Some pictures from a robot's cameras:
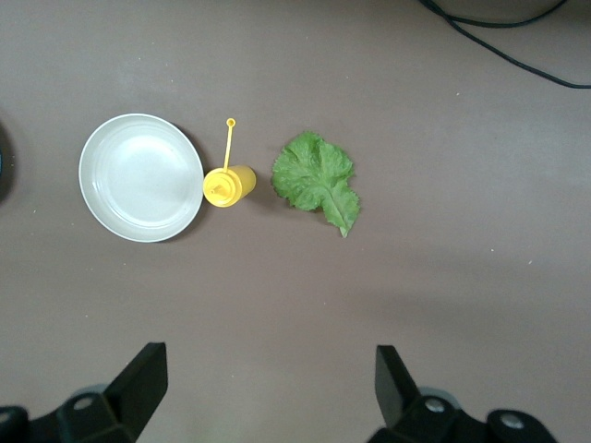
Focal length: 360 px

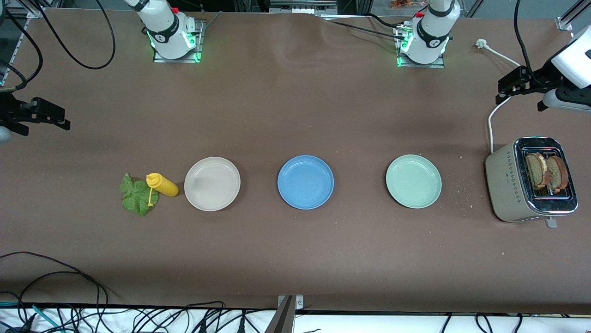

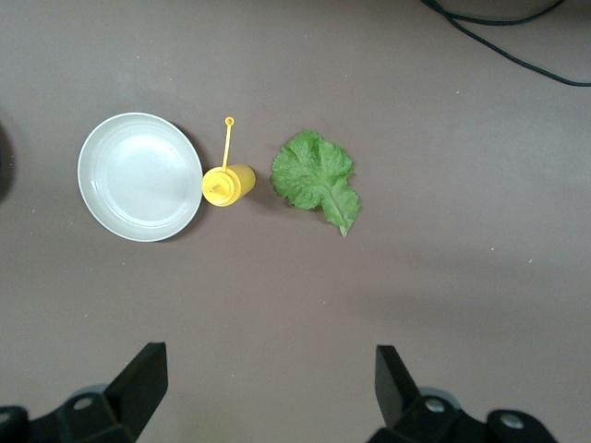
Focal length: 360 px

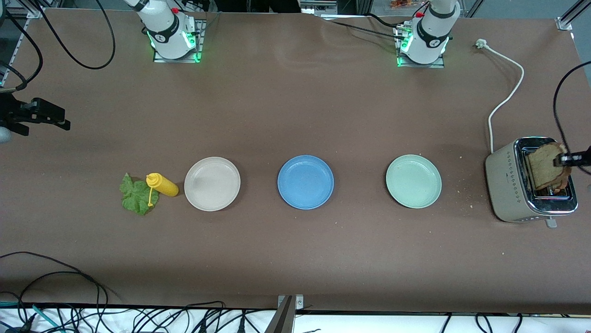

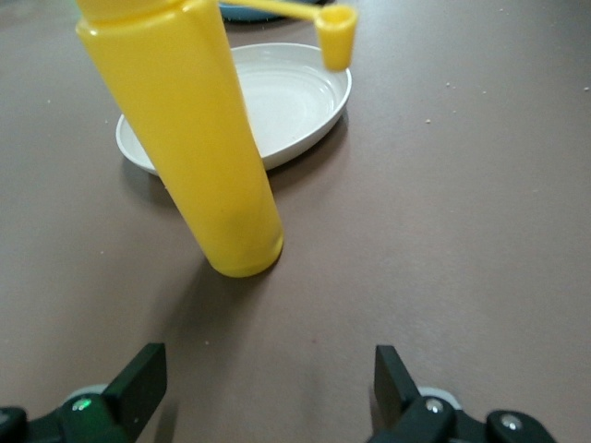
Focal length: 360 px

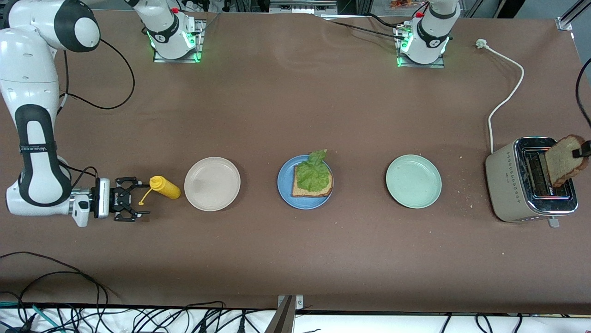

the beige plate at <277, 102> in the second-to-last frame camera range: 32 centimeters
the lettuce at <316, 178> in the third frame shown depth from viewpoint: 55 centimeters
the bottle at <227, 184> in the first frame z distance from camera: 42 centimeters
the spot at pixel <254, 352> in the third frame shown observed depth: 62 centimeters
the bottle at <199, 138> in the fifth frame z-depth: 13 centimeters
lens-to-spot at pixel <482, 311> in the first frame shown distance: 59 centimeters
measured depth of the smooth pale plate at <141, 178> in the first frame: 57 centimeters
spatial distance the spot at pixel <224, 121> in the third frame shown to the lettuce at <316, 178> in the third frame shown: 17 centimeters
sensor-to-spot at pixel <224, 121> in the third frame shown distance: 55 centimeters
